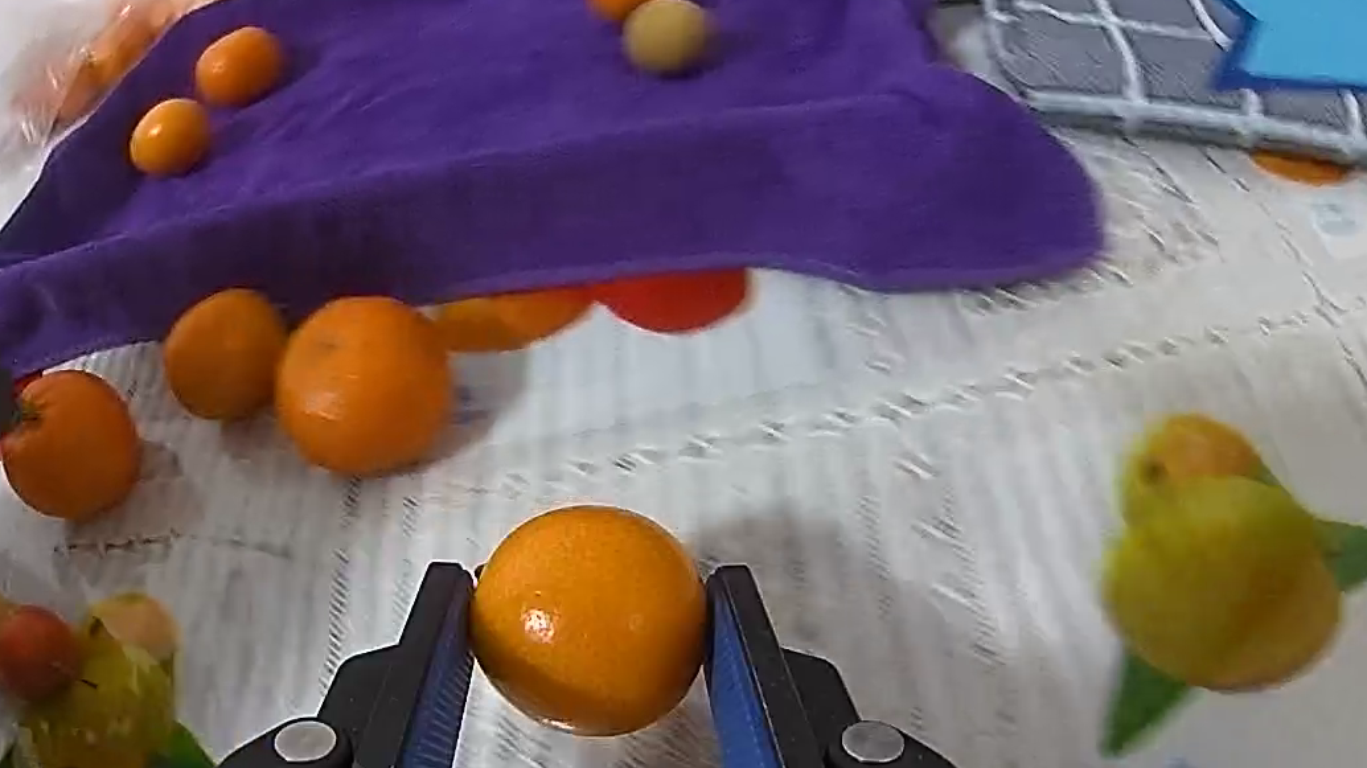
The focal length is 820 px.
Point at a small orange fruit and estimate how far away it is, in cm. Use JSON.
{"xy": [590, 604], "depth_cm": 10.2}
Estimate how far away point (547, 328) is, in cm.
20.2
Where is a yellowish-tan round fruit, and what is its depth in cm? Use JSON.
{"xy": [664, 38], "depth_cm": 23.9}
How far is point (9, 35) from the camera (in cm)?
37.4
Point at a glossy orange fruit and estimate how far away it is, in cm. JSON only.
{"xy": [224, 348], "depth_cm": 19.5}
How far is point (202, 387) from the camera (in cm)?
19.6
